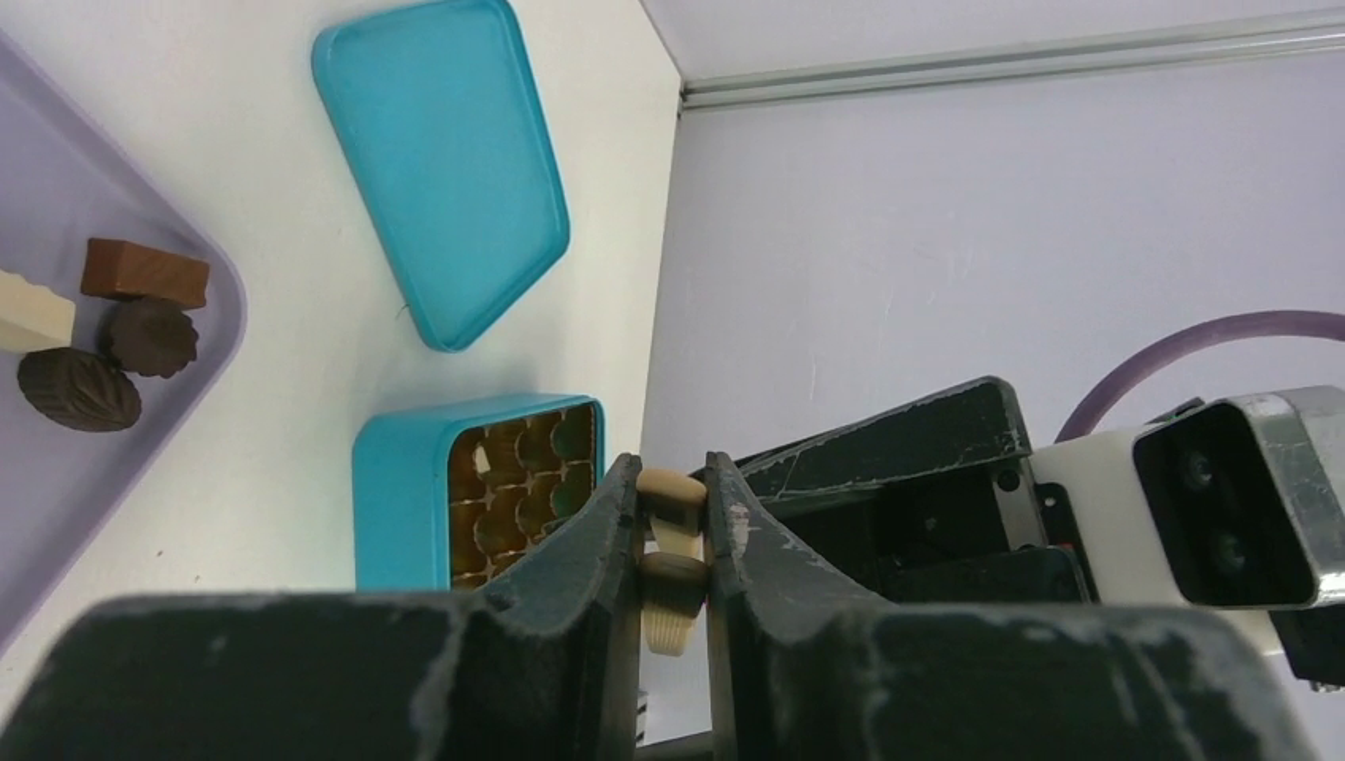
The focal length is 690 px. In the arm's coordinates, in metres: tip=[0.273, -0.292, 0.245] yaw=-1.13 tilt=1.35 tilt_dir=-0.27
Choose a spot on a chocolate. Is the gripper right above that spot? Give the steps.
Chocolate: pixel (81, 392)
Spot straight below the gripper: (10, 432)
Error right in the picture ~ 0.012 m
Error up in the picture ~ 0.013 m
Picture right, in the arm's axes = (cos(yaw), sin(yaw)) = (cos(-1.13), sin(-1.13)) = (0.427, -0.904)
Picture up, in the arm's axes = (-sin(yaw), cos(yaw)) = (0.904, 0.427)
Move = error right * picture right + error up * picture up = 0.012 * (0.427, -0.904) + 0.013 * (0.904, 0.427) = (0.017, -0.005) m
New position = tip + move = (0.273, -0.292) + (0.017, -0.005) = (0.290, -0.297) m
Length of the move = sqrt(0.017**2 + (-0.005)**2) = 0.018 m
Lined up (within 0.02 m)? 0.018 < 0.02, so yes
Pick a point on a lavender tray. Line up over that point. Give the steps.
Lavender tray: pixel (76, 194)
Spot straight below the gripper: (10, 432)
Error right in the picture ~ 0.020 m
Error up in the picture ~ 0.081 m
Picture right, in the arm's axes = (cos(yaw), sin(yaw)) = (cos(-1.13), sin(-1.13)) = (0.427, -0.904)
Picture up, in the arm's axes = (-sin(yaw), cos(yaw)) = (0.904, 0.427)
Move = error right * picture right + error up * picture up = 0.020 * (0.427, -0.904) + 0.081 * (0.904, 0.427) = (0.082, 0.017) m
New position = tip + move = (0.273, -0.292) + (0.082, 0.017) = (0.355, -0.275) m
Length of the move = sqrt(0.082**2 + 0.017**2) = 0.084 m
Lined up before the move (within 0.02 m)? 0.084 >= 0.02, so no
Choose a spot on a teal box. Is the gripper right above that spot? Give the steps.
Teal box: pixel (403, 443)
Spot straight below the gripper: (10, 432)
Error right in the picture ~ 0.146 m
Error up in the picture ~ -0.021 m
Picture right, in the arm's axes = (cos(yaw), sin(yaw)) = (cos(-1.13), sin(-1.13)) = (0.427, -0.904)
Picture up, in the arm's axes = (-sin(yaw), cos(yaw)) = (0.904, 0.427)
Move = error right * picture right + error up * picture up = 0.146 * (0.427, -0.904) + (-0.021) * (0.904, 0.427) = (0.043, -0.141) m
New position = tip + move = (0.273, -0.292) + (0.043, -0.141) = (0.316, -0.433) m
Length of the move = sqrt(0.043**2 + (-0.141)**2) = 0.147 m
Lined up (within 0.02 m)? 0.147 >= 0.02, so no
